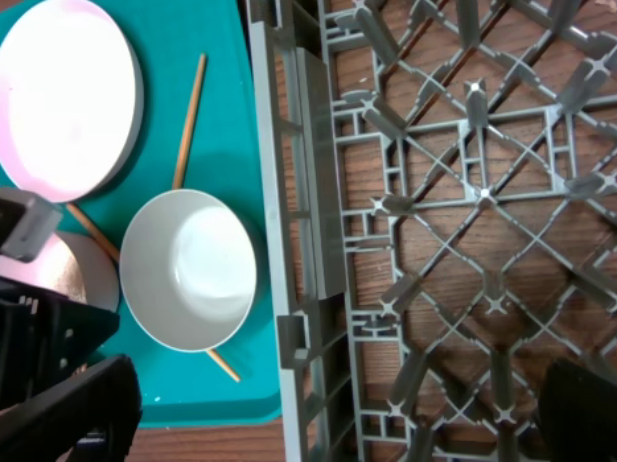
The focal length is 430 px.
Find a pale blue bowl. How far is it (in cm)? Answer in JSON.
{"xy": [189, 272], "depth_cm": 36.2}
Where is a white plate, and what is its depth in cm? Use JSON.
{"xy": [64, 99], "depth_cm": 40.8}
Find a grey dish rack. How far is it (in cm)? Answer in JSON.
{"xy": [486, 197], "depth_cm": 27.7}
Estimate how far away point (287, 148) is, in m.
0.312
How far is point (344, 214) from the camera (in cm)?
30.7
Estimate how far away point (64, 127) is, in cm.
40.9
